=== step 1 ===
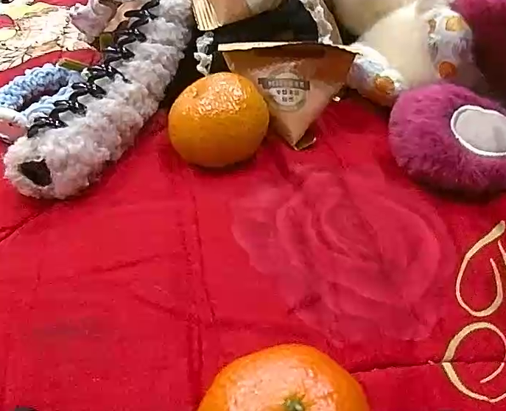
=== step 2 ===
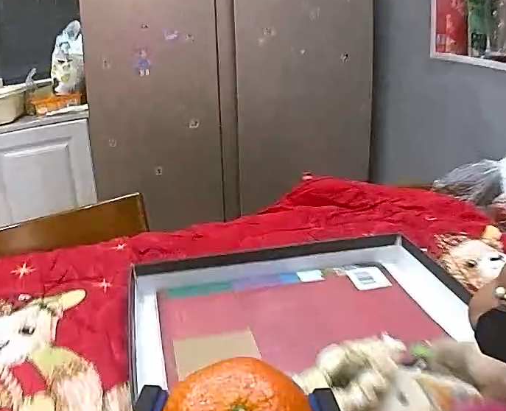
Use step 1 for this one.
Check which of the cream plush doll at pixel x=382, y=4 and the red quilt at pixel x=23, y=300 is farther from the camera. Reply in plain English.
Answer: Looks like the cream plush doll.
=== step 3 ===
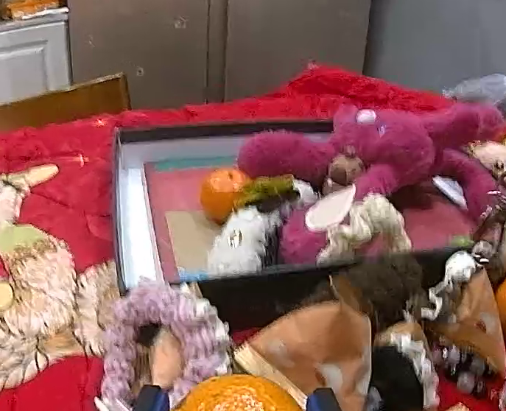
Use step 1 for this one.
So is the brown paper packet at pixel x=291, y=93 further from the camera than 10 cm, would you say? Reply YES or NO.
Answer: YES
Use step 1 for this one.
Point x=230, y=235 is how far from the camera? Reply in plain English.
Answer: About 14.8 cm from the camera.
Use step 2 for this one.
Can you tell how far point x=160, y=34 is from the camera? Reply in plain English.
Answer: 121.0 cm.
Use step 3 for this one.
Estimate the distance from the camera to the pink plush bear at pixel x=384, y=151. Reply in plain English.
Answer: Its depth is about 32.2 cm.
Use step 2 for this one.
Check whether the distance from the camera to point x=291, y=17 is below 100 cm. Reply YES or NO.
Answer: NO
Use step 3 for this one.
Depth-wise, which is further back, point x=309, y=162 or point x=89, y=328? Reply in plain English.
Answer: Probably point x=309, y=162.
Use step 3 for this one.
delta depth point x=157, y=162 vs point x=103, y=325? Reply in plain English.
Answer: I'd say 15.9 cm.
